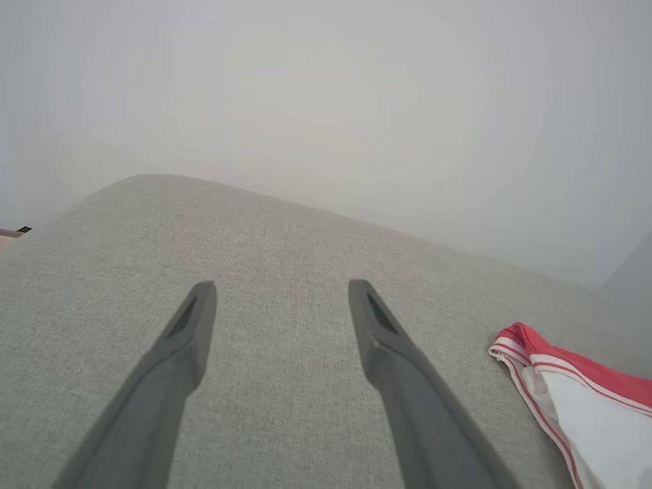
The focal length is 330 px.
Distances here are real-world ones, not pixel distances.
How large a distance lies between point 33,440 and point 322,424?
0.166 meters

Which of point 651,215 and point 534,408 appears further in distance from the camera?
point 651,215

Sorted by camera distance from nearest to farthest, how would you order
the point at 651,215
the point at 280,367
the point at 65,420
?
the point at 65,420, the point at 280,367, the point at 651,215

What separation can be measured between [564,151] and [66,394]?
31.70 inches

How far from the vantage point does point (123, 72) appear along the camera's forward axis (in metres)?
0.574

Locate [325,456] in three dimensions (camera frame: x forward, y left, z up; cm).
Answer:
(20.4, 0.1, -12.8)

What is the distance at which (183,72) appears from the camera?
0.576 m

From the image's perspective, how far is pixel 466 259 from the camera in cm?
43.8

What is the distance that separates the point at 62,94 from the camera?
59.5 centimetres

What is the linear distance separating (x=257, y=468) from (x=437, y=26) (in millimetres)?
635

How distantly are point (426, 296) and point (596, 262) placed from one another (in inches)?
25.86

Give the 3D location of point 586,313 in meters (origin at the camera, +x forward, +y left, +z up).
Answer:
(0.399, -0.288, -0.077)

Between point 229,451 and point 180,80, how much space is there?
620 mm

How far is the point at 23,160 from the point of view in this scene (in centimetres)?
67.4

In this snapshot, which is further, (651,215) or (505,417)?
(651,215)

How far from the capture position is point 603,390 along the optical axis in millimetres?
295

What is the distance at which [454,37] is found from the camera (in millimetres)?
552

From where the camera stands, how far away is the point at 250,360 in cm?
23.6

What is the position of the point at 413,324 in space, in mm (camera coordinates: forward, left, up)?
(311, -77, -71)

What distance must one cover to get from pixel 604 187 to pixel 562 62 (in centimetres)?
27.1

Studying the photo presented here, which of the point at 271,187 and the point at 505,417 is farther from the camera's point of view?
the point at 271,187

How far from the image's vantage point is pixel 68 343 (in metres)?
0.206

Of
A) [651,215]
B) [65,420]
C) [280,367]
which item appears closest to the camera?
[65,420]
